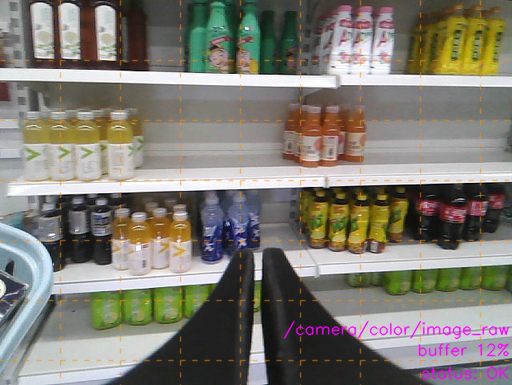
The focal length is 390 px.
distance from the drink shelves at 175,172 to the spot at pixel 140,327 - 0.55 m
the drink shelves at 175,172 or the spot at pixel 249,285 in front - The spot at pixel 249,285
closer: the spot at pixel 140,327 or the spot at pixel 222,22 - The spot at pixel 222,22
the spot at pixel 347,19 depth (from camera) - 1.17 m
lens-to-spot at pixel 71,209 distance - 1.21 m
